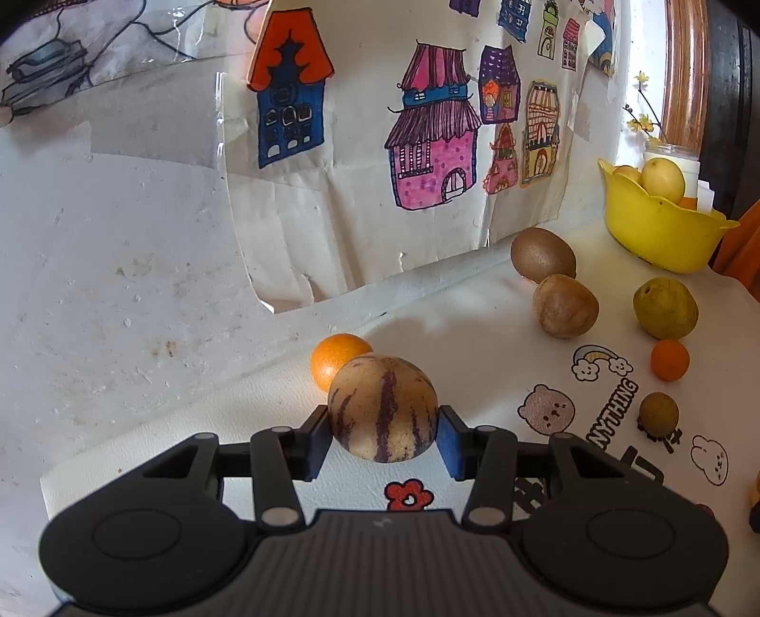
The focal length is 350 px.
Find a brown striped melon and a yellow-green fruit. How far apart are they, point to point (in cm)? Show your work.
Brown striped melon: pixel (381, 399), depth ≈ 13.1 cm
Yellow-green fruit: pixel (666, 309), depth ≈ 21.6 cm
Offset across the image ≈ 23.2 cm
Depth offset = 21.6 - 13.1 = 8.5 cm
Straight-line distance = √(offset across the image² + depth offset²) = √(23.2² + 8.5²) = 24.7 cm
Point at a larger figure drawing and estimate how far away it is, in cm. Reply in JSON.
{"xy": [431, 144], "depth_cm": 20.2}
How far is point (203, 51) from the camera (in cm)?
10.1
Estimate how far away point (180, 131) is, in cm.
11.8
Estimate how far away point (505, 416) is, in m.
0.187
